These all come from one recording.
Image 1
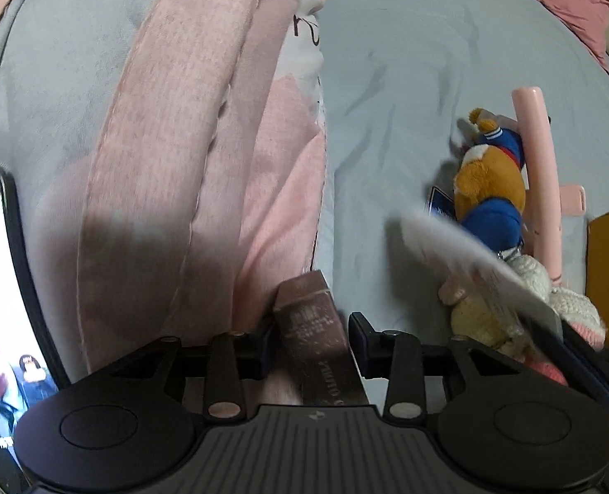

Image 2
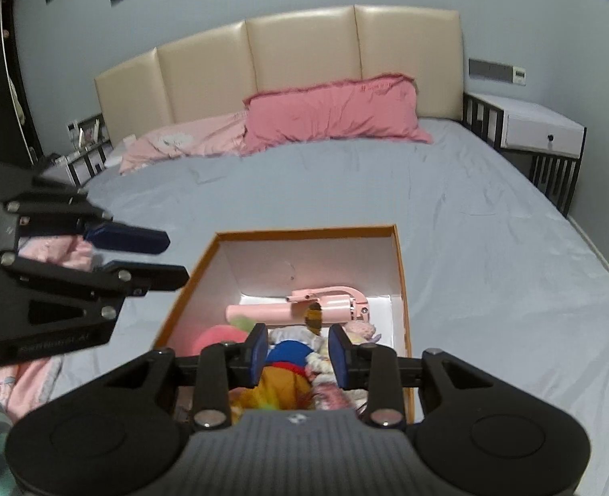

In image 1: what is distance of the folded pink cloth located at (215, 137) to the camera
9.3 cm.
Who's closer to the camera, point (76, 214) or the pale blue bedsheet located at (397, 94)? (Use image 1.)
Point (76, 214).
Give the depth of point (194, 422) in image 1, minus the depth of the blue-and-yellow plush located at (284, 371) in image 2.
-18.0 cm.
